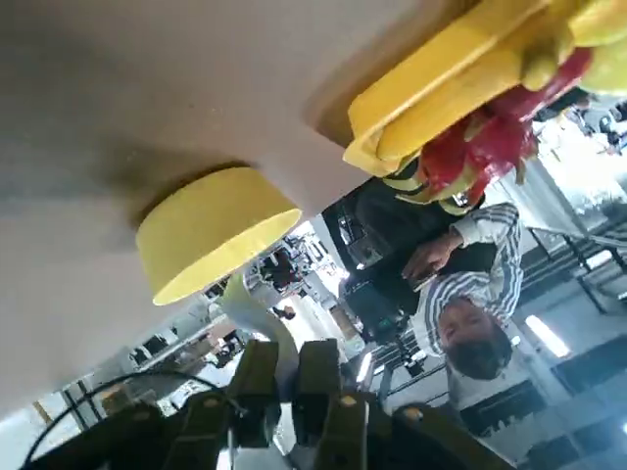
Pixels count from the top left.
Q: Work out how far the point at (187, 322) is from the camera's viewpoint.
A: 2.581 m.
Q: Work out how far the point at (510, 183) is from the camera's viewpoint.
A: 6.020 m.
Q: Work out how far the point at (242, 125) is from the camera's viewpoint.
A: 0.208 m.
